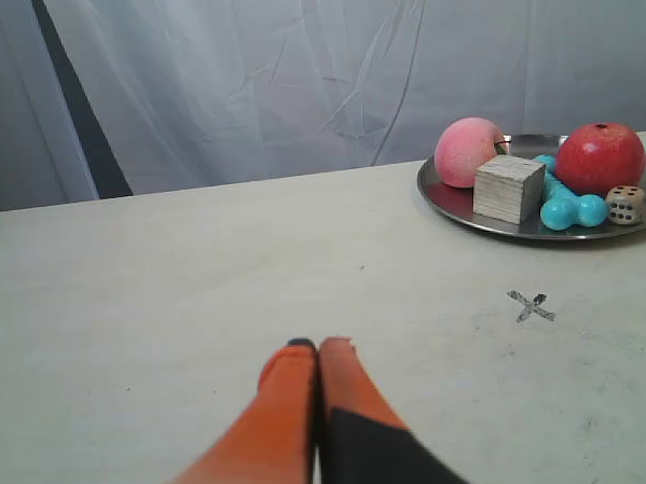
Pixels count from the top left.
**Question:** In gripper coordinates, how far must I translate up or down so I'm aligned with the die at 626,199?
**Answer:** 6.4 cm down.

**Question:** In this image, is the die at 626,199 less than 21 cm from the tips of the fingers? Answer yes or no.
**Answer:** No.

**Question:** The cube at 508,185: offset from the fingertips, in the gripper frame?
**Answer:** 17.9 cm to the right, 5.9 cm down and 37.9 cm forward.

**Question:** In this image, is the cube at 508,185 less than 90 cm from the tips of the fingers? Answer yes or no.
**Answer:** Yes.

